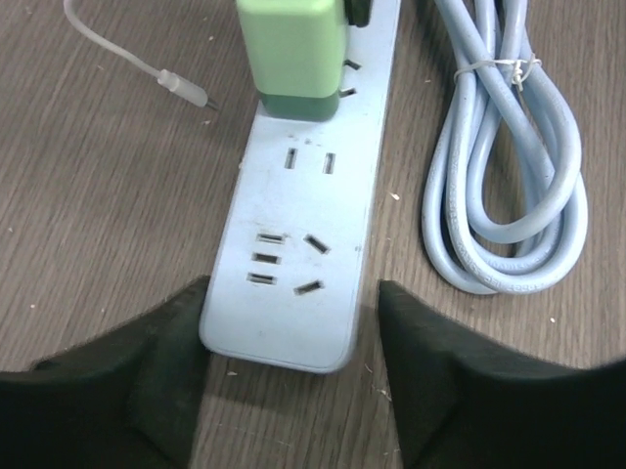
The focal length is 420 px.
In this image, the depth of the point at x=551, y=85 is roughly 16.0 cm.
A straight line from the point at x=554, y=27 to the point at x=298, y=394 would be 21.2 cm long.
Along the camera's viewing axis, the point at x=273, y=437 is 14.6 cm out.
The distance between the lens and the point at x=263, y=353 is 11.8 cm.
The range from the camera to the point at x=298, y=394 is 15.1 cm.
